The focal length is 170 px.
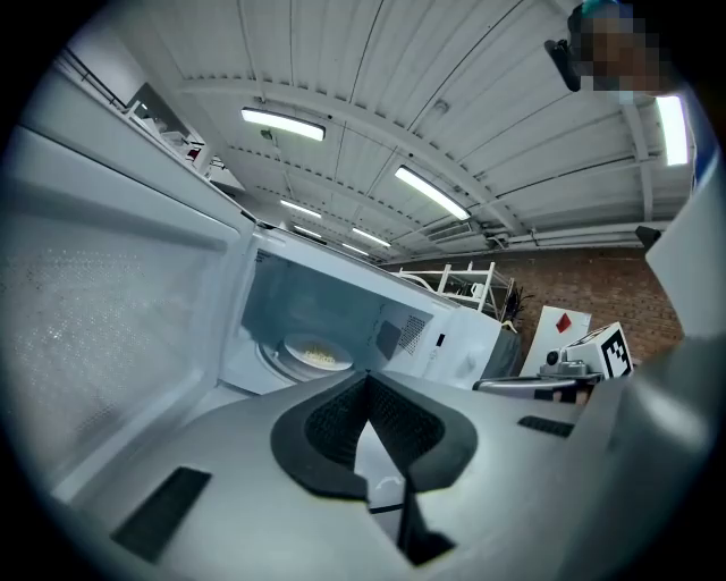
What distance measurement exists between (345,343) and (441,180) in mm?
2525

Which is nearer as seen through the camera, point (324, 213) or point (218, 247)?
point (218, 247)

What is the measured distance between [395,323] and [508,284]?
2751 mm

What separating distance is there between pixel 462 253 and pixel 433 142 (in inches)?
91.87

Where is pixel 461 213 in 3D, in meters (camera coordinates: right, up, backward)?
(1.312, 1.006, -2.026)

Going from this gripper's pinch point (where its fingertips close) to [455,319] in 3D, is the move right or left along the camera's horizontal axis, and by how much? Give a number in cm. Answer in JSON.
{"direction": "right", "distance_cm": 14.4}

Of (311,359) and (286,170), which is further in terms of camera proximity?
(286,170)

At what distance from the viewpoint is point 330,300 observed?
481mm

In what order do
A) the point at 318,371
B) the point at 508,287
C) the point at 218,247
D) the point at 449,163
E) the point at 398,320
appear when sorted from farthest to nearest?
the point at 508,287 > the point at 449,163 > the point at 398,320 > the point at 318,371 > the point at 218,247

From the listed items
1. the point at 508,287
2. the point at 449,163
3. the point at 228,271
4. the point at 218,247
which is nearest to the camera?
the point at 218,247

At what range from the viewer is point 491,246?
2641 millimetres

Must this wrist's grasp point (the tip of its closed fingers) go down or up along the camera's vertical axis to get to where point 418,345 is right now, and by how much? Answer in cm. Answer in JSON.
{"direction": "down", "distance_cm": 4.3}

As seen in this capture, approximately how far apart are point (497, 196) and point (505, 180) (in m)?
0.32

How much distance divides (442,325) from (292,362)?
0.856 ft

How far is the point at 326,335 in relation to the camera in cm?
47.8

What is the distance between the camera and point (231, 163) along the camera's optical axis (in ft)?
9.13

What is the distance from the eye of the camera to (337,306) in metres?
0.49

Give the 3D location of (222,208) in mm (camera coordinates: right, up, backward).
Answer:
(-119, 68, -112)

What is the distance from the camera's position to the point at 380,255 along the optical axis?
4183 millimetres

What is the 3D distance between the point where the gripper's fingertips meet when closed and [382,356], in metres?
0.28

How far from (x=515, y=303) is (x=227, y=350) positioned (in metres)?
2.68

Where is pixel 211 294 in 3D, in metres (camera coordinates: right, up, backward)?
(-0.158, -0.007, -0.143)

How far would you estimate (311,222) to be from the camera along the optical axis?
3.92m

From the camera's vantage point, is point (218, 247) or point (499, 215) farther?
point (499, 215)

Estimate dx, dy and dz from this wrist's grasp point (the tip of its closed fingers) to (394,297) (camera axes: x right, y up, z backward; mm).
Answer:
(34, 40, -127)

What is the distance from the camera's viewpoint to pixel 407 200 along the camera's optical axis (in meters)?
2.83

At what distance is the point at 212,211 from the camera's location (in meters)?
0.10
